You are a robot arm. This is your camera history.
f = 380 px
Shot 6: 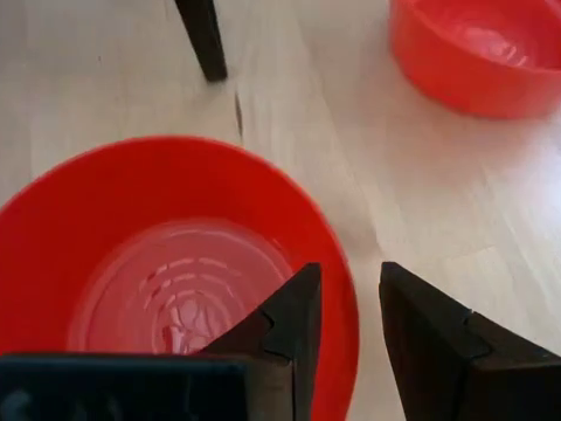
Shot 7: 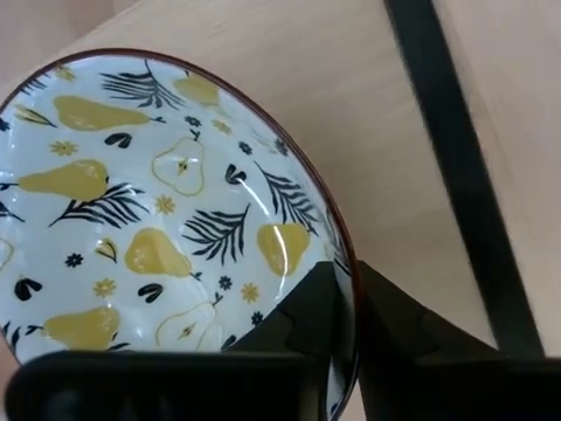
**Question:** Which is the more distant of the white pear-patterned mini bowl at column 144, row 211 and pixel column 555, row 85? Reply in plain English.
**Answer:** It would be pixel column 555, row 85.

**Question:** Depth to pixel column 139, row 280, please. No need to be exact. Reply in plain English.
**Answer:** Close to 0.13 metres.

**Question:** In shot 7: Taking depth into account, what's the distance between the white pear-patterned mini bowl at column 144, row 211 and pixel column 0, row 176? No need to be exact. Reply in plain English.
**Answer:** 0.05 metres

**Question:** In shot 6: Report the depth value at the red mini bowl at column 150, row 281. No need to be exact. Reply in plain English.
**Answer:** Somewhere near 0.14 metres.

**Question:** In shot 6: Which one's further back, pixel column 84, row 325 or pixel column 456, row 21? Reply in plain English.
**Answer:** Pixel column 456, row 21 is the more distant one.

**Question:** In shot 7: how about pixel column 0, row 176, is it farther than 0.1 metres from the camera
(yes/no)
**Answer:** yes

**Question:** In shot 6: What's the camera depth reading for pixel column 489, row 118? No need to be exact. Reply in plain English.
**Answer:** Estimated at 0.18 metres.

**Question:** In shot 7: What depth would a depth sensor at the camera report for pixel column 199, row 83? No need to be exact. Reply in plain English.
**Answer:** The depth is 0.10 metres.

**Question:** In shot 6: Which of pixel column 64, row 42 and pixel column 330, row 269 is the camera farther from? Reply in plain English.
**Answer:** I think pixel column 64, row 42.

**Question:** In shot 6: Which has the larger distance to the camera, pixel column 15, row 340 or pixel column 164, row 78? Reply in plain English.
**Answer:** Pixel column 164, row 78 sits farther back.

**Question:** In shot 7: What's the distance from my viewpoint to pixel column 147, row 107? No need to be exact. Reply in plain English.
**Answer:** Depth: 0.11 metres.

